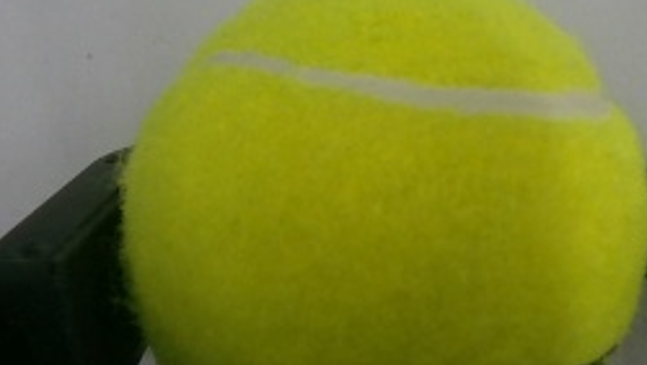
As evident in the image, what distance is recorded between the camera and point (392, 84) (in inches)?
2.36

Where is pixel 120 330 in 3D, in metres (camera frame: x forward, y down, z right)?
(0.079, 0.020, -0.027)

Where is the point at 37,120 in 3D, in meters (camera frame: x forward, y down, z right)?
(0.130, -0.014, -0.063)

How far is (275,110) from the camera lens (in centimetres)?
6.2

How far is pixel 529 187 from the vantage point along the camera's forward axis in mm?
58

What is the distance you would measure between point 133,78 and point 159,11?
16 millimetres

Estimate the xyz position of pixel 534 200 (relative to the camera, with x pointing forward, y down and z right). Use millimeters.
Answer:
(58, 2, 23)

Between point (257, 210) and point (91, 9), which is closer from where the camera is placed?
point (257, 210)

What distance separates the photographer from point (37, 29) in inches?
5.25

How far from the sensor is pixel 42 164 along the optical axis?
0.13 meters

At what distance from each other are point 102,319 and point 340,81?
0.04m

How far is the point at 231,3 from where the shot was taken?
0.12m

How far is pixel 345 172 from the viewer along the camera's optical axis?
0.06 meters

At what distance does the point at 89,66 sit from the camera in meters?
0.13

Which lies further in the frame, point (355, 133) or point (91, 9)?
point (91, 9)

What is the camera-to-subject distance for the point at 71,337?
0.225 ft

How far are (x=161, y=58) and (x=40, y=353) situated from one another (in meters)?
0.07

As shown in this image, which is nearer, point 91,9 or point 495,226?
point 495,226

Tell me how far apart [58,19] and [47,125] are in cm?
2.5
